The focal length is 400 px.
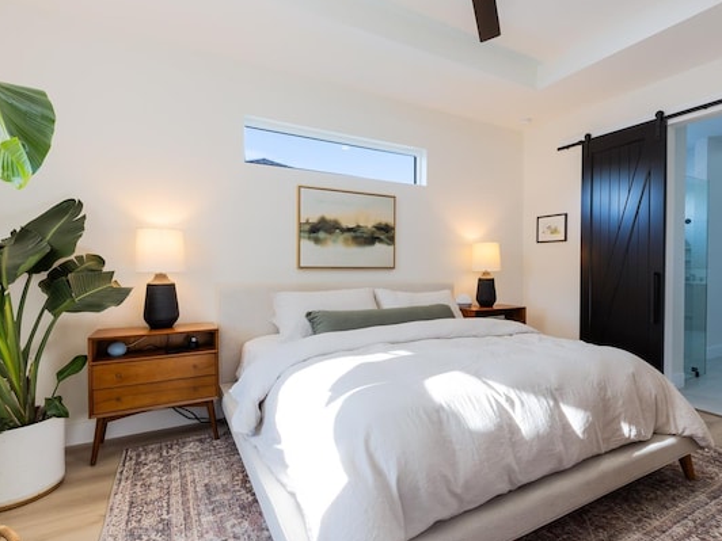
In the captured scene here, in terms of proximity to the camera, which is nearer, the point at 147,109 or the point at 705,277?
the point at 147,109

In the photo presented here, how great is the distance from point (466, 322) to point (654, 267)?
6.47ft

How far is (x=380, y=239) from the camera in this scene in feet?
11.9

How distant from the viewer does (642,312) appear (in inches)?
133

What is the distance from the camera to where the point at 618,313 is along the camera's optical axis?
11.7 feet

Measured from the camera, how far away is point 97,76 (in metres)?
2.71

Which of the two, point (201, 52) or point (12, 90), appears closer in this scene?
point (12, 90)

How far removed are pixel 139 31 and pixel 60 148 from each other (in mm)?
934

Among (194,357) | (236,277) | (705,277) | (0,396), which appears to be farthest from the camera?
(705,277)

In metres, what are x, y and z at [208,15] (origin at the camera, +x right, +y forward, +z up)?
(-0.94, 2.53, 1.58)

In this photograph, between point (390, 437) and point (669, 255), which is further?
point (669, 255)

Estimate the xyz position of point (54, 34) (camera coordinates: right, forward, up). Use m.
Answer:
(-1.91, 2.62, 1.48)

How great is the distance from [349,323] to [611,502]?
170 centimetres

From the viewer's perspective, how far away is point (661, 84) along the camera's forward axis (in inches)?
127

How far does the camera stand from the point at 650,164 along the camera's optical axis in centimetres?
328

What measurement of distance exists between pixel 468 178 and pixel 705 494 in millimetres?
3131

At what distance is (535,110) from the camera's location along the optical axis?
3.88 m

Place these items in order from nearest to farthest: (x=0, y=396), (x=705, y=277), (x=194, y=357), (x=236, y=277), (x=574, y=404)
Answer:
(x=574, y=404) → (x=0, y=396) → (x=194, y=357) → (x=236, y=277) → (x=705, y=277)

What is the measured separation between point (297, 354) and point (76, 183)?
1884 mm

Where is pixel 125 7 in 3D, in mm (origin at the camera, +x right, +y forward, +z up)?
(-1416, 2498, 1593)

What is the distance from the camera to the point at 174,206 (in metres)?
2.91

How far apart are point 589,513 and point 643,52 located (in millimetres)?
3115

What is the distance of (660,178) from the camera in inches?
127
